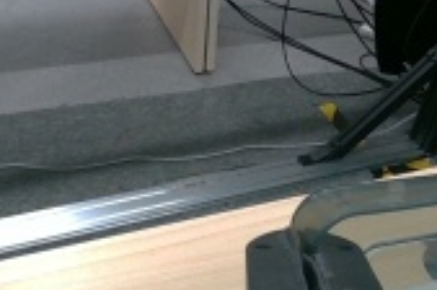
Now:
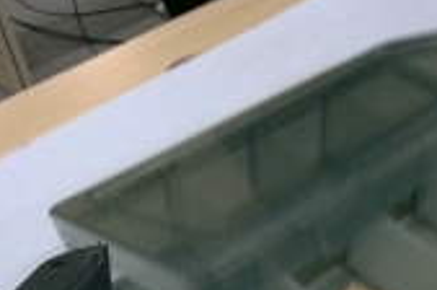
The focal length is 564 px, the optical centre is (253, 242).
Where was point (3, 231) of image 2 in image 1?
out of view
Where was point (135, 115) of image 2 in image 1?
out of view
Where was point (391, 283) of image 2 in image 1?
out of view
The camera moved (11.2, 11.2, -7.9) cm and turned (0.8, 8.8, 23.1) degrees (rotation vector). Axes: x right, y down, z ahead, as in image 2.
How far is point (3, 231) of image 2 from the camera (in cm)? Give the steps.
In image 1: out of view, so can't triangulate
Depth ≈ 28.9 cm
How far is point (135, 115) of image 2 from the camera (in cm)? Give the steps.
In image 1: out of view, so can't triangulate
Depth ≈ 35.7 cm
